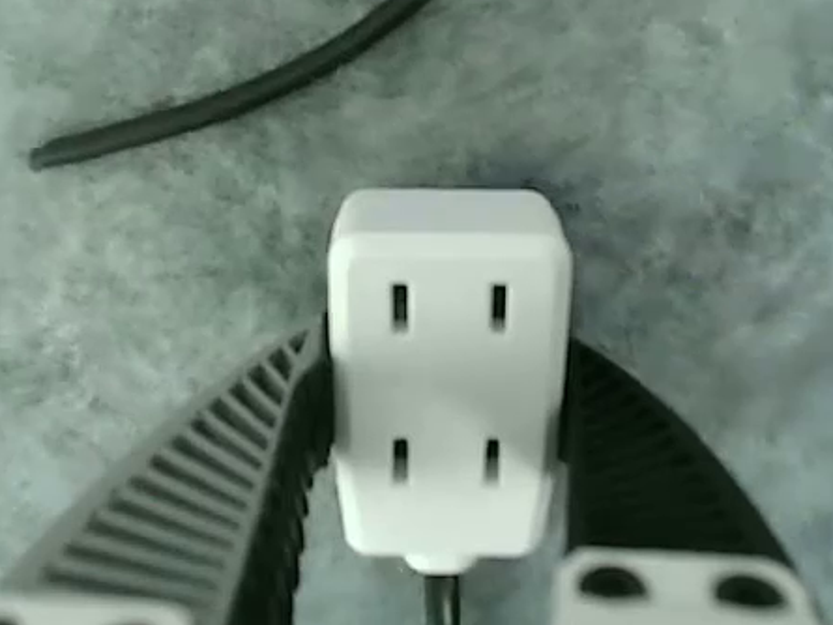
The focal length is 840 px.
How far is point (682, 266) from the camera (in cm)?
12.6
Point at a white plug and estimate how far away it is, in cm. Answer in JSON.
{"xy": [450, 281], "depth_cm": 10.3}
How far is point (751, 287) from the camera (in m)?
0.13
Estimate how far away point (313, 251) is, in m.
0.13
